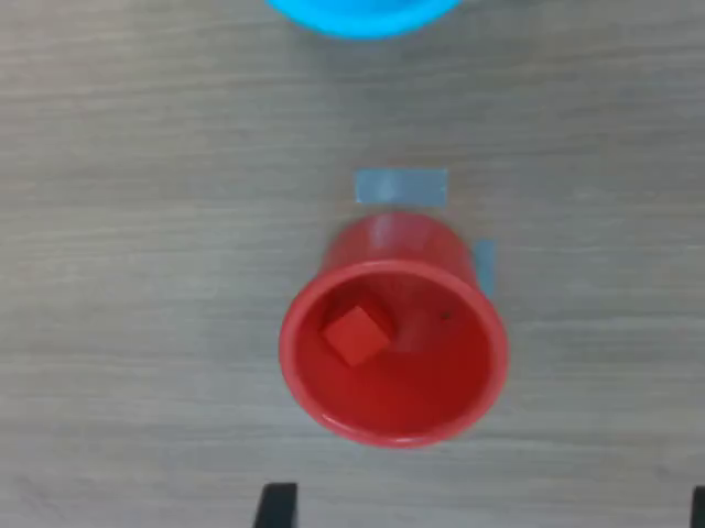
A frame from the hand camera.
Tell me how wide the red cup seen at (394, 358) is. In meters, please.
~0.092 m
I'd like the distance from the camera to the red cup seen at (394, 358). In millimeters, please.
~344 mm
